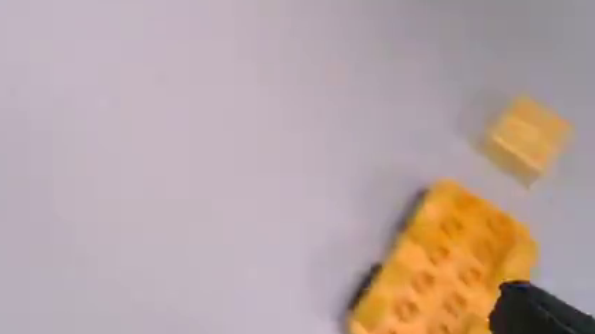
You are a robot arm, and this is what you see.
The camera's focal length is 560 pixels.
| the rectangular yellow plastic block at column 421, row 317 camera range | 247 millimetres. |
| Aim at the rectangular yellow plastic block at column 421, row 317 image vertical direction | Down. |
| the rectangular yellow plastic block at column 421, row 317 left-right relation to gripper | Right. |
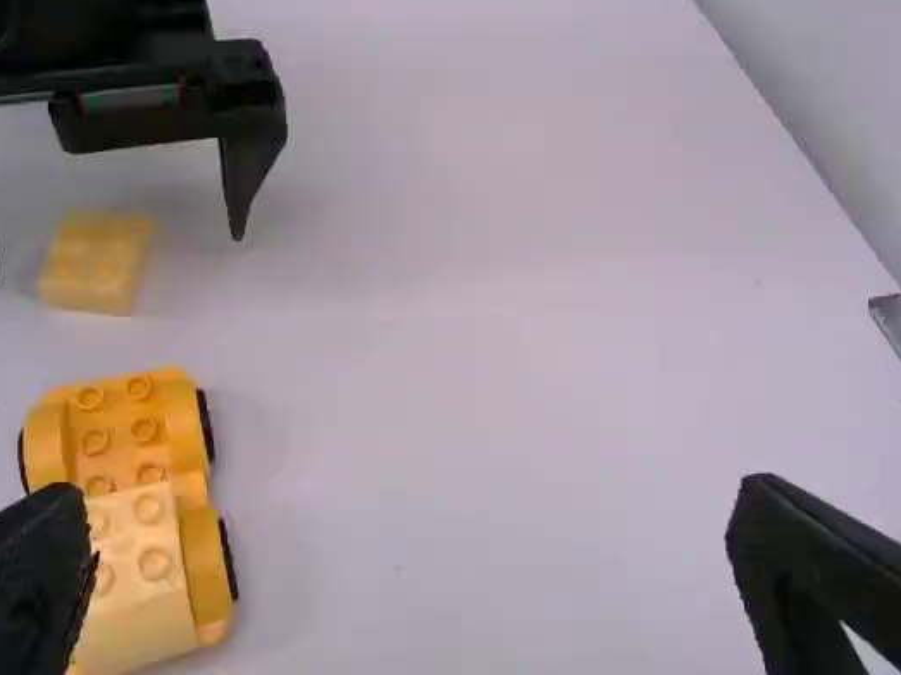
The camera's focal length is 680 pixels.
| the paler yellow block at column 93, row 266 camera range | 268 millimetres. |
| the paler yellow block at column 93, row 266 left-right relation to gripper | Left. |
